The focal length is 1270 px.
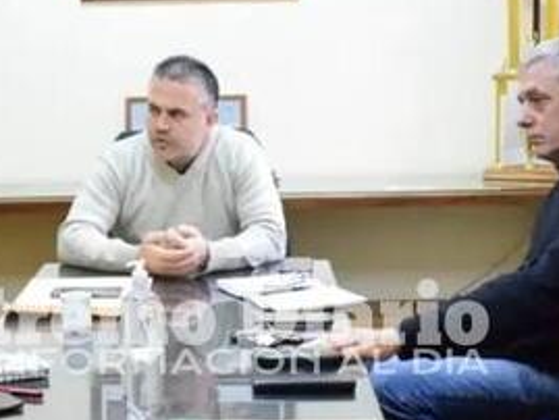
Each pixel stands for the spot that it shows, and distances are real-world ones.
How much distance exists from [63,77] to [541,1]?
157cm

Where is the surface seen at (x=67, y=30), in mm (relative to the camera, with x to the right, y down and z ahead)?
(-711, -600, 4299)

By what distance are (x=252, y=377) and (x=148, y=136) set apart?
1298 mm

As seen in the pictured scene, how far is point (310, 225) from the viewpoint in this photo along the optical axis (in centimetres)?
438

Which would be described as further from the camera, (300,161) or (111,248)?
(300,161)

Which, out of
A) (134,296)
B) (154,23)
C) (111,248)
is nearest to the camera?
(134,296)

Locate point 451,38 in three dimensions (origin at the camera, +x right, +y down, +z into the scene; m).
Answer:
(0.57, -0.56, 4.33)

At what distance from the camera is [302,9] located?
4.32m

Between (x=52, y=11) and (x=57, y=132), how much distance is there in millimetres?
399

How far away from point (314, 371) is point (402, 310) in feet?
2.97

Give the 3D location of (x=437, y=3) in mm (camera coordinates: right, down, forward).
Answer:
(514, -673, 4310)

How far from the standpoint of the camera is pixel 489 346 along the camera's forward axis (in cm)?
266

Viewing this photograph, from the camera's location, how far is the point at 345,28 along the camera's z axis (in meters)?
4.33

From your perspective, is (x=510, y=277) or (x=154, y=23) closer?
(x=510, y=277)

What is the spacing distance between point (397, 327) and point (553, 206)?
15.9 inches

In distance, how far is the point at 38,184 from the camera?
14.1 ft

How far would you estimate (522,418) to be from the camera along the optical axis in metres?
2.57

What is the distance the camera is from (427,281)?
4.45 metres

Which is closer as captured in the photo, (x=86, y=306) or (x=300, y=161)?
(x=86, y=306)

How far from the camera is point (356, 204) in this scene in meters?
4.07

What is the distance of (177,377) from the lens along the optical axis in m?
2.10

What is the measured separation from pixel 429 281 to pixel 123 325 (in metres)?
2.19

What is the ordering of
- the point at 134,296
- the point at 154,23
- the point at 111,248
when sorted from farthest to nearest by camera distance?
1. the point at 154,23
2. the point at 111,248
3. the point at 134,296
